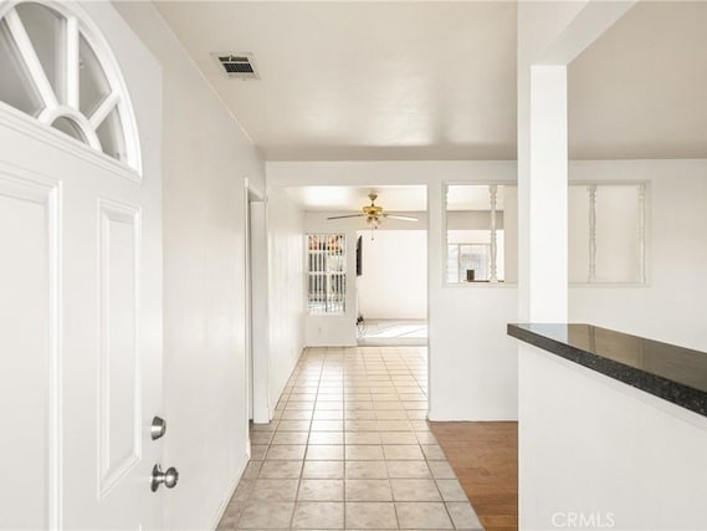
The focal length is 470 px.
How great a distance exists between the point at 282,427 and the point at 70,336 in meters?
3.62

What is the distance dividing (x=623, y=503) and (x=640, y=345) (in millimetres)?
397

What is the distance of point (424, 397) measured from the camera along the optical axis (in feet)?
17.2

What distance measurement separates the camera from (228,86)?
8.26 feet

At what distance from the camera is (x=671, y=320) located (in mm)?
4506

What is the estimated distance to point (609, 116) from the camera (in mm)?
3168

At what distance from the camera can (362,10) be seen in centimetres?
177

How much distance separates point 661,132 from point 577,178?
978 mm

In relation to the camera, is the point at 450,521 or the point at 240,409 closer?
the point at 450,521

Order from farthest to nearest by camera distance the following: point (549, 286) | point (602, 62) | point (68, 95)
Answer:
1. point (602, 62)
2. point (549, 286)
3. point (68, 95)

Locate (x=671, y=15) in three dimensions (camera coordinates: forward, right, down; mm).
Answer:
(1884, 1244, -979)

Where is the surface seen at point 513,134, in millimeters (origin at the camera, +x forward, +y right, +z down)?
(3602, 1211, -989)

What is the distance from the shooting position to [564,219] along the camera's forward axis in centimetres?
165

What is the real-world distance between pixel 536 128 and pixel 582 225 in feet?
11.6

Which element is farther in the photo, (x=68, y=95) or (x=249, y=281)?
(x=249, y=281)

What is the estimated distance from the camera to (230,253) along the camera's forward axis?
118 inches

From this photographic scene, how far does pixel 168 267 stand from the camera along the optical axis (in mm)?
1861

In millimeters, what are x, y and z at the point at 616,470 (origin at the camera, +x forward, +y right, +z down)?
(1156, 635, 495)

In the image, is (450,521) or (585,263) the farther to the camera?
(585,263)

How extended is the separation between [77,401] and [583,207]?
16.0ft

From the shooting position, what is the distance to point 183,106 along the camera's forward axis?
2048 mm

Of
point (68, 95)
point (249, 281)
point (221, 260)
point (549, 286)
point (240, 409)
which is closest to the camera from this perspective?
point (68, 95)

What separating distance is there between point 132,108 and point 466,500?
2841 mm
